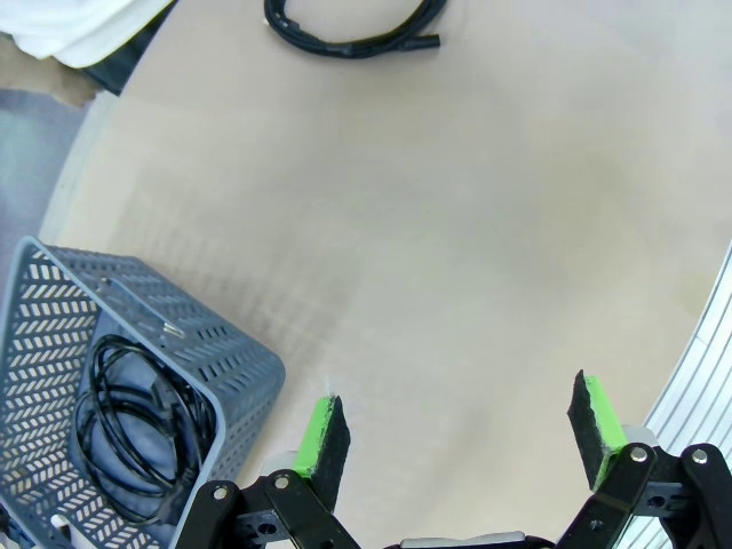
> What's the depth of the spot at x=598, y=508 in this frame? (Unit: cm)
Approximately 6.9 centimetres.
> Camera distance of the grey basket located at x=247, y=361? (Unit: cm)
Approximately 28.9 centimetres.
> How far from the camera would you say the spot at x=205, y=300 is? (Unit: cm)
Approximately 34.6 centimetres.
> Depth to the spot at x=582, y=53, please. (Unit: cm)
Approximately 28.6 centimetres.
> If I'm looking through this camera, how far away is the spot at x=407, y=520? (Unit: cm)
Approximately 32.4 centimetres.
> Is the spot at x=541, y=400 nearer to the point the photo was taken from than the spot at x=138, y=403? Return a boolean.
True
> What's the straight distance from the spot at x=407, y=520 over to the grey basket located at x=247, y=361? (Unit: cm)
Approximately 19.9 centimetres.
